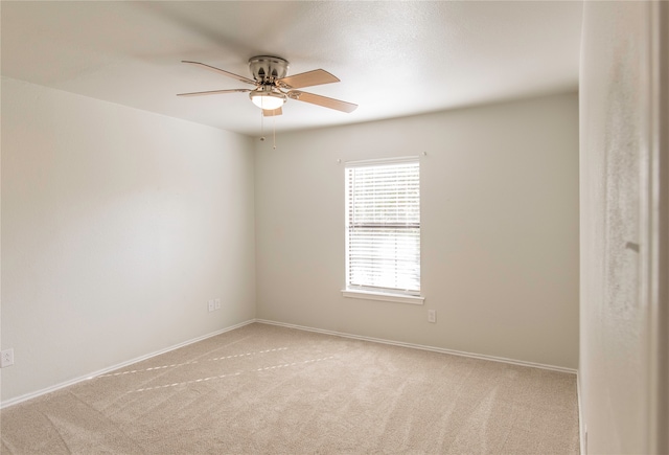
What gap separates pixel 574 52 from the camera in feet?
8.72

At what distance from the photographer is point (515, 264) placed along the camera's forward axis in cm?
380

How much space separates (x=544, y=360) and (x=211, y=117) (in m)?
4.02

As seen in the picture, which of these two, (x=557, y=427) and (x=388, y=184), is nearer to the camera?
(x=557, y=427)

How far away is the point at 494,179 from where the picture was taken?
3877 mm

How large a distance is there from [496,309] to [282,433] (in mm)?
2327

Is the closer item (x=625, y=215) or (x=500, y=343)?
(x=625, y=215)

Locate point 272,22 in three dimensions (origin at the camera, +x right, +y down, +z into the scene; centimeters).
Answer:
(-34, -112, 224)

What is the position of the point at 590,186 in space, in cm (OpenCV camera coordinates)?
(103, -16, 166)

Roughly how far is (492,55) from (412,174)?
177 centimetres

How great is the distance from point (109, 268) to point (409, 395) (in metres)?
2.86

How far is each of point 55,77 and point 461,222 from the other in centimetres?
364

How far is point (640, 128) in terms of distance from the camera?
1.74 feet

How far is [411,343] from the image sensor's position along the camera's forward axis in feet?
14.3

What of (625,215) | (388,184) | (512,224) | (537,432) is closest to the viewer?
(625,215)

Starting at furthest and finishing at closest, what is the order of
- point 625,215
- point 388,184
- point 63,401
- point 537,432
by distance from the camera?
point 388,184 → point 63,401 → point 537,432 → point 625,215

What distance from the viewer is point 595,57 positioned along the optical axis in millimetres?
1352

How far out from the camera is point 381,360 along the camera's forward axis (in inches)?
155

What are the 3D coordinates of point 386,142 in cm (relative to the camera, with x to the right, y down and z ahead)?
(56, -92, 446)

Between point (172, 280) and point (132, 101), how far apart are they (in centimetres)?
183

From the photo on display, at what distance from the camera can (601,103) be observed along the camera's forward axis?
1.14 m

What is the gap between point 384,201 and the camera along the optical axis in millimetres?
4578

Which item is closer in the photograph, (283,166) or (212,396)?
(212,396)
